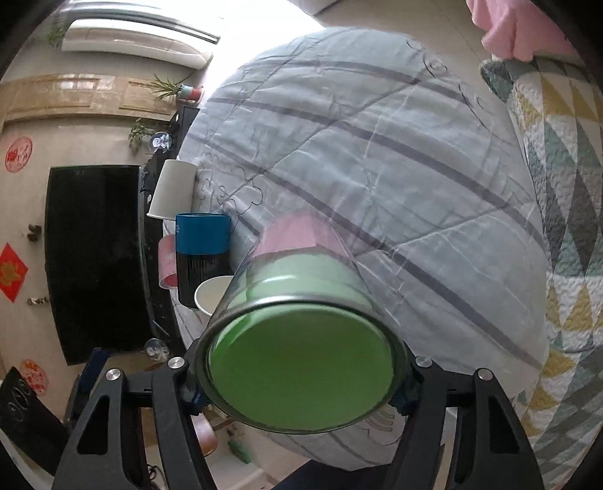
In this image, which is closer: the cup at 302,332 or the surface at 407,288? The cup at 302,332.
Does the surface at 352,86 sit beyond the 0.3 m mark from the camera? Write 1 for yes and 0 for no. 0
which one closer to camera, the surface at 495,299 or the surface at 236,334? The surface at 236,334.
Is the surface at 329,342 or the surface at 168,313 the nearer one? The surface at 329,342.
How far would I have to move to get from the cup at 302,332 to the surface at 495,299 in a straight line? 0.126 m.
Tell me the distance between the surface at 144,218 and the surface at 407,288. 1.862 m.
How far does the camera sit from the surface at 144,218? 1.484 m.
